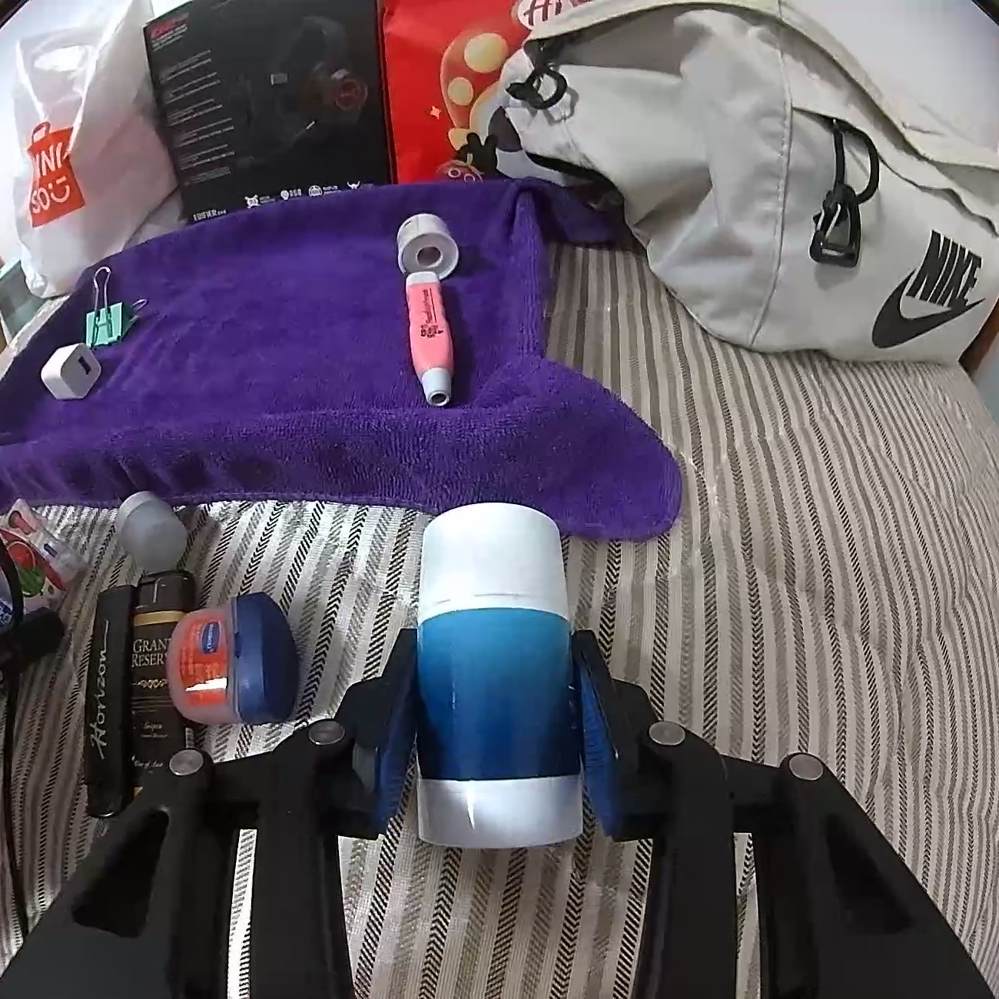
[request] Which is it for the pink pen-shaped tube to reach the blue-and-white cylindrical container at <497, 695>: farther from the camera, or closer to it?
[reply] Closer.
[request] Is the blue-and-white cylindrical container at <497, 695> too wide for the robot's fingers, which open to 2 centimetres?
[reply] Yes.
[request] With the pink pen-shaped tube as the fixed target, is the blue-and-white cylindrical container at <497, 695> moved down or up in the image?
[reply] Up.
